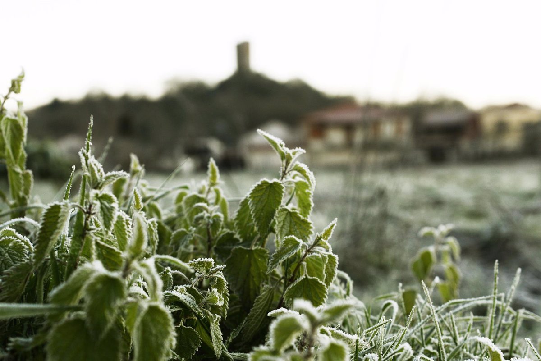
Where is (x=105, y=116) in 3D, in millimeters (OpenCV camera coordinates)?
(-3612, -1403, 9555)

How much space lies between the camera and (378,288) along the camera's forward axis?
75.4 inches

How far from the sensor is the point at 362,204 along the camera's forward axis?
8.64 ft

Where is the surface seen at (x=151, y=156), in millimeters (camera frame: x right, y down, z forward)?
(-2650, -531, 9688)

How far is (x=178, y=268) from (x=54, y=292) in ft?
1.08

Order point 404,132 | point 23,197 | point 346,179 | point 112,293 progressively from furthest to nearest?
point 404,132 > point 346,179 > point 23,197 > point 112,293

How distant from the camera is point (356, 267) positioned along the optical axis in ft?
7.47

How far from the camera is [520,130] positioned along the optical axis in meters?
13.5

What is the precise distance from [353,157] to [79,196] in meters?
2.30

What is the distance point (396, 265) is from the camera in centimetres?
244

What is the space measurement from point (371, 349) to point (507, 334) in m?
0.40

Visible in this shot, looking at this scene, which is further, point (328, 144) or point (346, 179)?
point (328, 144)

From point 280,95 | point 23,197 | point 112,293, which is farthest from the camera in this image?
point 280,95

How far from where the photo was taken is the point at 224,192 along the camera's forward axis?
3.68 ft

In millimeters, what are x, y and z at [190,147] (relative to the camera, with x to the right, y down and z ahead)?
(-1999, -829, 10828)

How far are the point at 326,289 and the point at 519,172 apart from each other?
8.57m

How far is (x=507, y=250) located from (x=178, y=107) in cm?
1034

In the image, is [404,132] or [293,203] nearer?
[293,203]

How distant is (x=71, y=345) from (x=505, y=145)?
14838mm

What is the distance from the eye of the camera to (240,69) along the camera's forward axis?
4.77m

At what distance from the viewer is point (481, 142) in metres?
13.4

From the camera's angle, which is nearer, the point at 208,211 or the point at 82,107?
the point at 208,211

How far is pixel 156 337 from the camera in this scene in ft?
1.10
